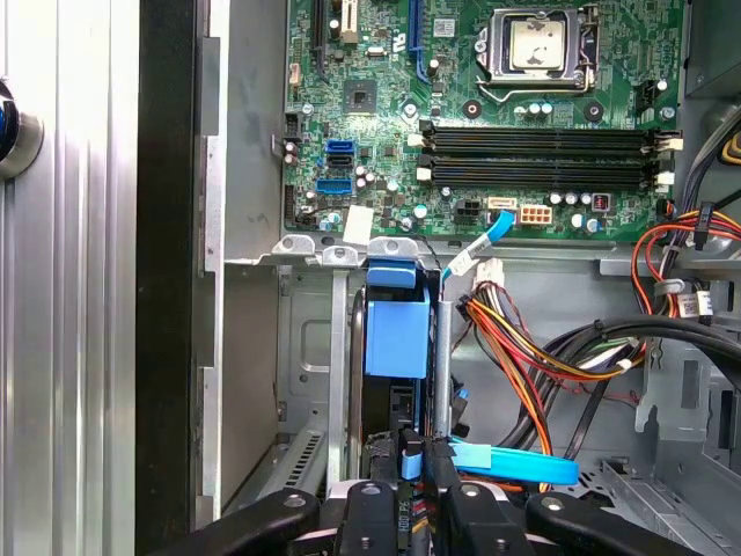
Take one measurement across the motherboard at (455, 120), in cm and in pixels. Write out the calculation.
Real span ≈ 25.0 cm
Edges: (285, 120), (675, 120)
Span in pixels = 675 - 285 = 390 px
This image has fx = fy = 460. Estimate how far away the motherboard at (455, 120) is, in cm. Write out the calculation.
Depth = focal length · real span / span in pixels = 460 · 25.0 / 390 = 29.5 cm
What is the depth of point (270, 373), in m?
0.304
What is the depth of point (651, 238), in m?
0.276
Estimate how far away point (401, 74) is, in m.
0.299
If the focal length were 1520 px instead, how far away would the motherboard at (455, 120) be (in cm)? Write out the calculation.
Depth = focal length · real span / span in pixels = 1520 · 25.0 / 390 = 97.4 cm
